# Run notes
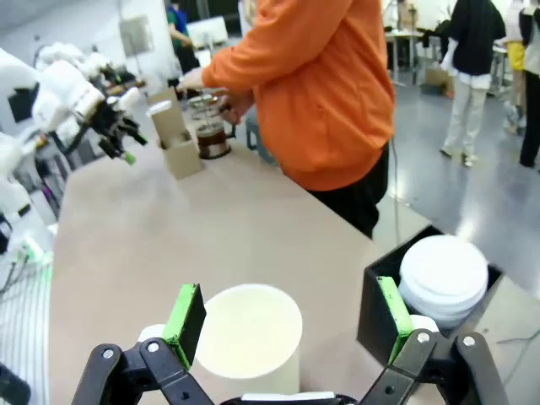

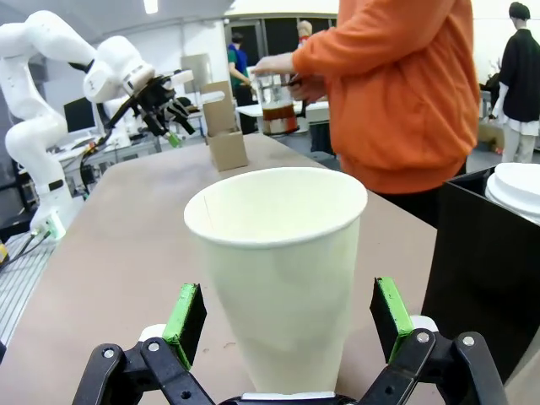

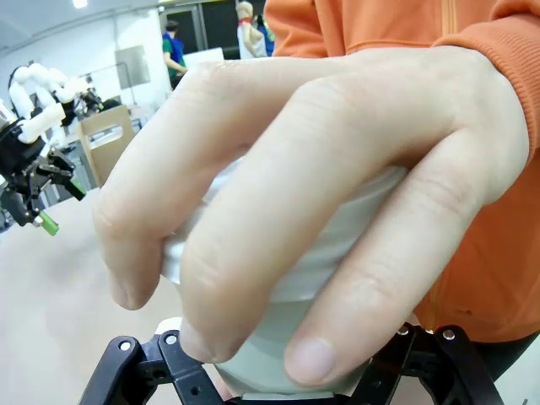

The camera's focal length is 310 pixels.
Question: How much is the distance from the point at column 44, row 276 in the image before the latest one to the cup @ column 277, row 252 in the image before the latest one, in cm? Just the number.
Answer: 47.9

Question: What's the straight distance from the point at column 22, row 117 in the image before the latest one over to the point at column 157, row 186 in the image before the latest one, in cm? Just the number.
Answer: 54.2

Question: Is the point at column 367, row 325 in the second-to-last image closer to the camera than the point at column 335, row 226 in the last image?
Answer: no

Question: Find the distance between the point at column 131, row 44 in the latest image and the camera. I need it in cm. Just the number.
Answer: 490.7

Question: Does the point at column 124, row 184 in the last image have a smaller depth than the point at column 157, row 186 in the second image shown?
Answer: yes

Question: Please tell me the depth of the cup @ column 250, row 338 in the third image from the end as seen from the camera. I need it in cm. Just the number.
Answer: 24.7

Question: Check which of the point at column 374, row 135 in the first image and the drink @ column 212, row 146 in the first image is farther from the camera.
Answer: drink @ column 212, row 146 in the first image

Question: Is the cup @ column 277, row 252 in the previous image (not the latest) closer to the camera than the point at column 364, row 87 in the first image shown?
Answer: yes

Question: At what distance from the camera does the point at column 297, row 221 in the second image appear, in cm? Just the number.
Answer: 18.4

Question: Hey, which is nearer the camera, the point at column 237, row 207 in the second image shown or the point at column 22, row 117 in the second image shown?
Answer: point at column 237, row 207 in the second image shown

